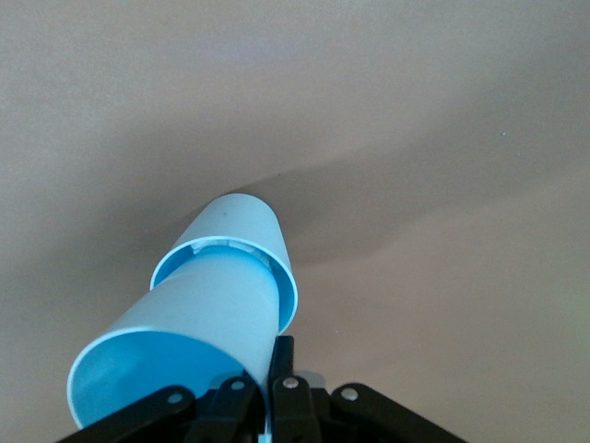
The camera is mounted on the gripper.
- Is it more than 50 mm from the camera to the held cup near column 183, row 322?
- yes
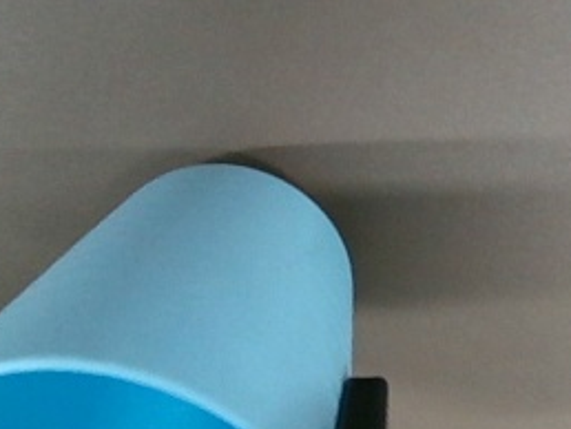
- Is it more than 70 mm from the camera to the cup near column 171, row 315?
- yes
